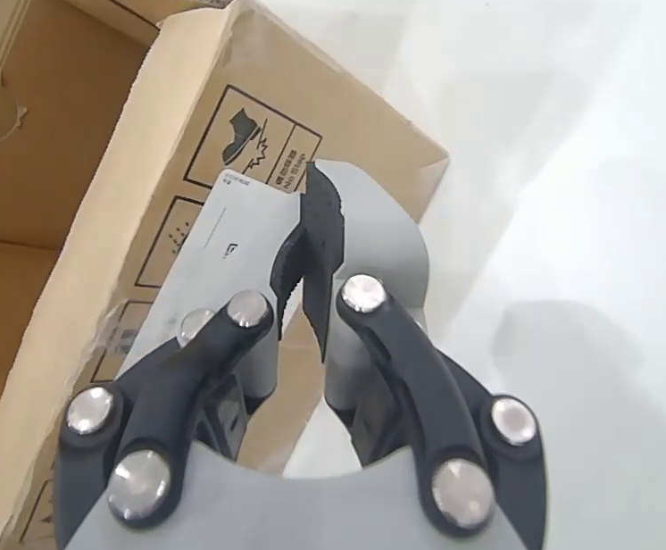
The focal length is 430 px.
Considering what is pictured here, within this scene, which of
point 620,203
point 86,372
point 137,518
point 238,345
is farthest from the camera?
point 620,203

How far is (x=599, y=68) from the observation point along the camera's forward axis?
0.192 metres

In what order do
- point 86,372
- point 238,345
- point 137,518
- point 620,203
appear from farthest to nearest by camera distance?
point 620,203 > point 86,372 > point 238,345 > point 137,518

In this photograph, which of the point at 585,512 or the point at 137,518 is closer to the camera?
the point at 137,518

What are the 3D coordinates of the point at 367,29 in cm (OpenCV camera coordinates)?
(2.3, -17.2, 27.7)

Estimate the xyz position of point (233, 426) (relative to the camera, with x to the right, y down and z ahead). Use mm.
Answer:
(-20, 29, 87)

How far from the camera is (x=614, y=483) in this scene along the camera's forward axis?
0.613ft

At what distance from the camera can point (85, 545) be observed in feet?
0.186

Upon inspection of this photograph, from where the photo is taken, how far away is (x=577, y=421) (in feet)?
0.644

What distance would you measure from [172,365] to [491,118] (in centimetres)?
21.1

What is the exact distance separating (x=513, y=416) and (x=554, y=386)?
0.148 m

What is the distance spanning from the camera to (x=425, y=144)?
0.213 metres

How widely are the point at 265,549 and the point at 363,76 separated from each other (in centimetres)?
27.7

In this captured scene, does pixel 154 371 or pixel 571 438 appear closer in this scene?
pixel 154 371

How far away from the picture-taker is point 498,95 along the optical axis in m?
0.221

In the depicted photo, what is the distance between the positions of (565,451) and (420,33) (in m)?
0.239

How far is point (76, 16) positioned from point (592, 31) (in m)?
0.345

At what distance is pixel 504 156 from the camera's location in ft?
0.718

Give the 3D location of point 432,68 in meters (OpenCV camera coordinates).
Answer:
(0.060, -0.126, 0.246)

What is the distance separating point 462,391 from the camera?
0.258ft

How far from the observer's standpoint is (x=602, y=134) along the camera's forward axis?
0.629ft

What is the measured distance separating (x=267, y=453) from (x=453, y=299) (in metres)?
0.134

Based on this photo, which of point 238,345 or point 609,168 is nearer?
point 238,345
